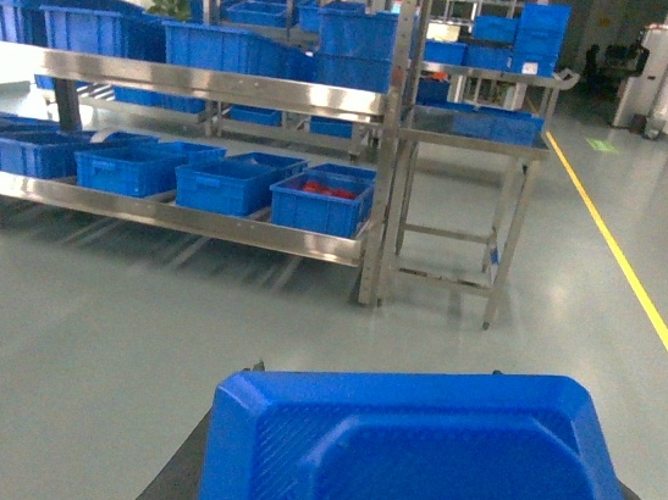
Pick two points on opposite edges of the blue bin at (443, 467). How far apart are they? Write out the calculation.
Physical span ≈ 5.7 cm
Edge pixels: (204, 467), (612, 467)
Apparent span = 612 - 204 = 408 px
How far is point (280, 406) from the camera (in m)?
0.07
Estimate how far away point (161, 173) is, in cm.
218.7
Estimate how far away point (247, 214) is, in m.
2.07
